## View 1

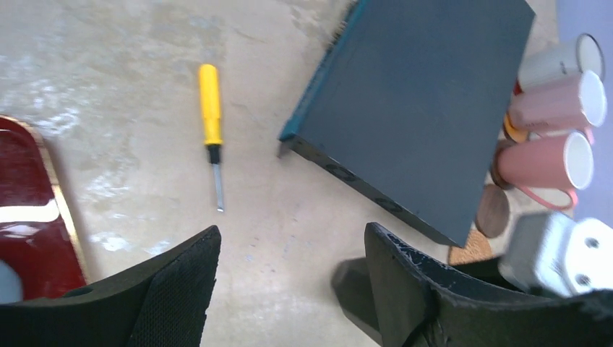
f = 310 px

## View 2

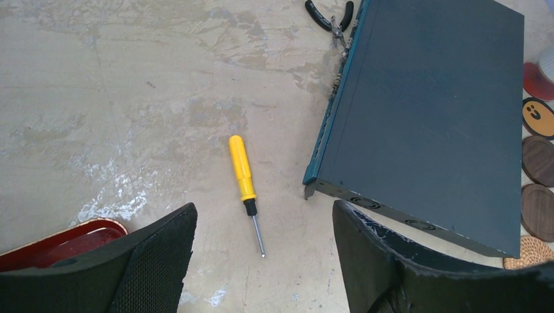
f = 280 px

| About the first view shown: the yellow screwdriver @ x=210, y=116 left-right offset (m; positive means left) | 0.090 |
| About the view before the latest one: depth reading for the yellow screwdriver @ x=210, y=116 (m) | 0.304 |
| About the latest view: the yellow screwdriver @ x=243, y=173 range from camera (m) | 0.332 |
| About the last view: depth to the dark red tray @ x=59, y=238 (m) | 0.272 |
